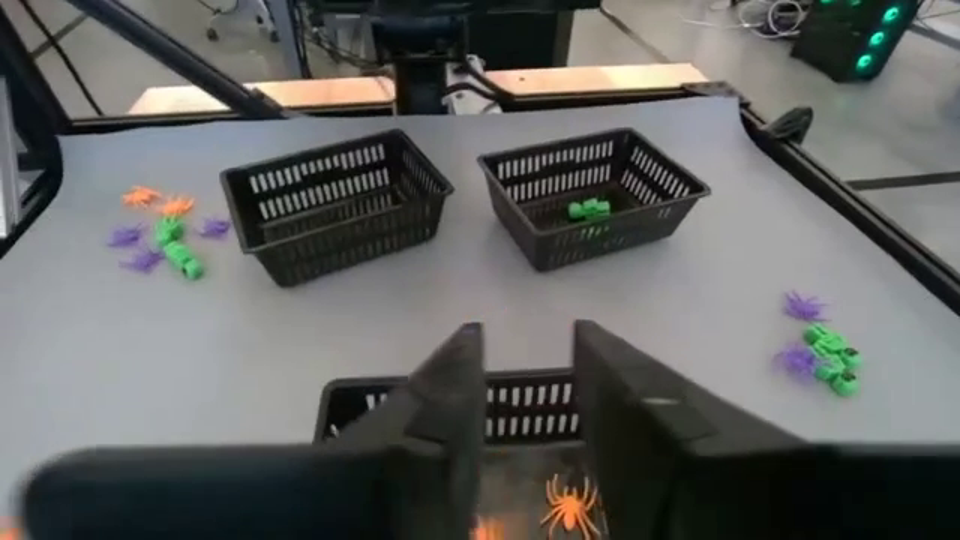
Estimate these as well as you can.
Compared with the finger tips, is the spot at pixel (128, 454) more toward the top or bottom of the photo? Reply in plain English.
The spot at pixel (128, 454) is nearer the bottom of the photo than the finger tips.

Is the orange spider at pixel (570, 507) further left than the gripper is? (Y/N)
N.

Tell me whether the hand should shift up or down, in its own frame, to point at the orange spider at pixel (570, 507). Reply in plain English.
In the tool frame, pointing straight at the orange spider at pixel (570, 507) requires the gripper to move down.

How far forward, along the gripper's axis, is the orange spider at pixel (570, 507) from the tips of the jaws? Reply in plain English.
The along-axis distance from the fingertips to the orange spider at pixel (570, 507) works out to 9.2 cm.

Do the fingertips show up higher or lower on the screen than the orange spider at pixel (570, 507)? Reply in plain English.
In the photo, the fingertips appear higher than the orange spider at pixel (570, 507).

